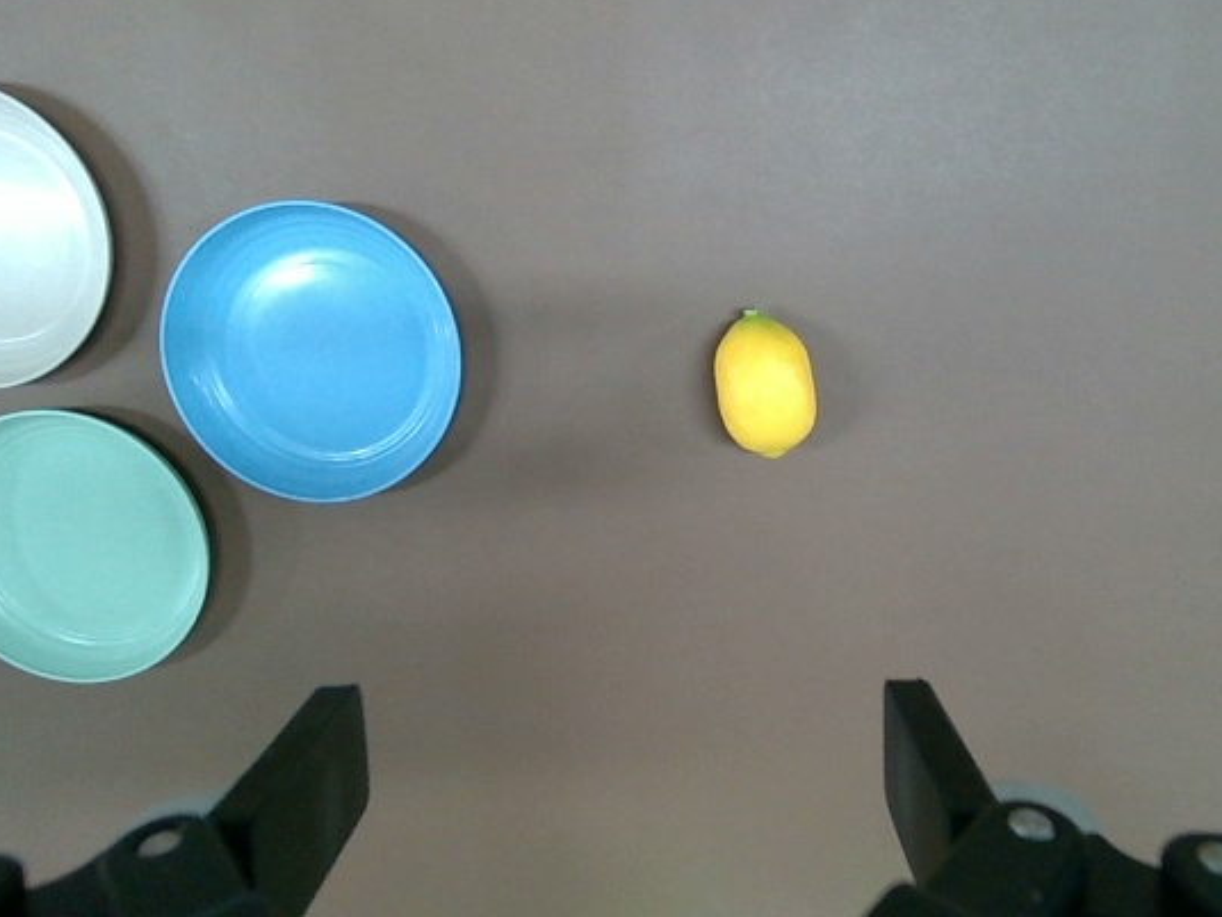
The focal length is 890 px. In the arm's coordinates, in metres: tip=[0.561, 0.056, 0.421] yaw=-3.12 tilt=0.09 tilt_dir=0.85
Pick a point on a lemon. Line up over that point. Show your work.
Lemon: at (764, 386)
Spot straight below the gripper: (703, 343)
Offset right in the image ≈ 0.039 m
Offset up in the image ≈ -0.017 m
Image right, in the arm's axes = (cos(yaw), sin(yaw)) = (cos(-3.12), sin(-3.12)) = (-1.000, -0.022)
Image up, in the arm's axes = (-sin(yaw), cos(yaw)) = (0.022, -1.000)
Move = offset right × image right + offset up × image up = 0.039 × (-1.000, -0.022) + (-0.017) × (0.022, -1.000) = (-0.039, 0.016) m
Goal = tip + move = (0.561, 0.056) + (-0.039, 0.016) = (0.522, 0.072) m
Distance to move = √((-0.039)² + 0.016²) = 0.042 m
Lined up already (within 0.02 m)? 0.042 ≥ 0.02, so no
